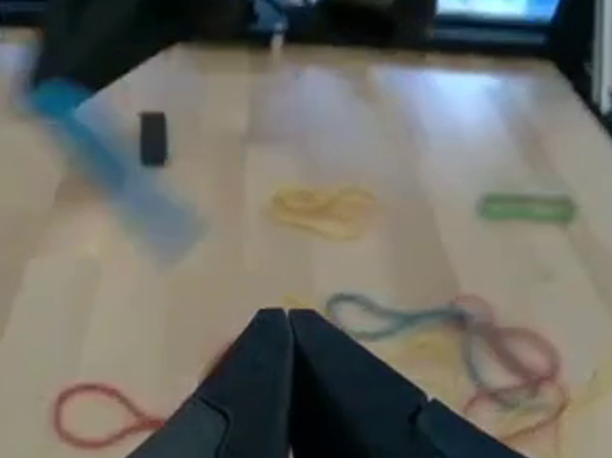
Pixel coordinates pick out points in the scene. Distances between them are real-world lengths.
point-to-point distance point column 131, row 47–point column 217, row 122: 38.3 cm
straight-line distance point column 436, row 150 to point column 270, row 358: 53.3 cm
d_depth(point column 223, row 82, point column 131, row 47): 43.9 cm
point column 436, row 150 distance from lens: 60.1 cm
